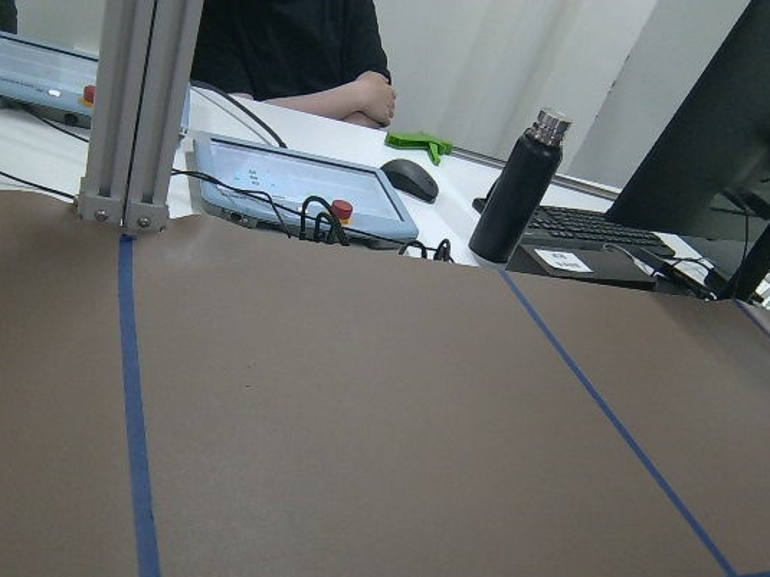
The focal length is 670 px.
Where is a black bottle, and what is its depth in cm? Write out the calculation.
Pixel: (520, 187)
Edge pixels: (484, 256), (559, 114)
Apparent span = √((559 - 484)² + (256 - 114)²) = 161 px
Physical span ≈ 22.7 cm
Distance from the camera = focal length × physical span / apparent span = 670 × 22.7 / 161 = 94.5 cm
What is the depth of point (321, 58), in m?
1.402
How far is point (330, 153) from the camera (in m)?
1.163
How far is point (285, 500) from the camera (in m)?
0.390
